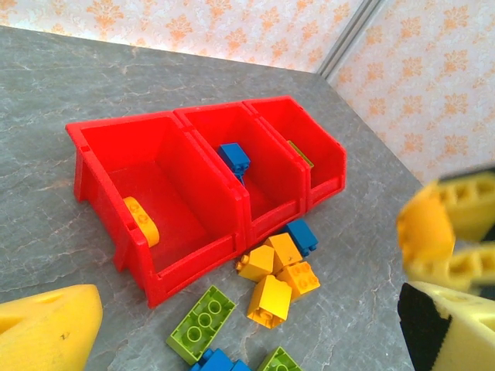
Q1. in the image, relative to the green brick at pixel (198, 328), is the orange-yellow brick at pixel (298, 274) left or right?
A1. right

Q2. Quick check: is the green brick at pixel (198, 328) less than 7 centimeters wide?
A2. yes

Q3. Toward the green brick at pixel (198, 328): must the blue brick at pixel (303, 237) shift left or right in the frame?
A3. left

Q4. To reach the blue brick at pixel (303, 237), which vertical direction in the picture must the green brick at pixel (198, 328) travel?
A4. up

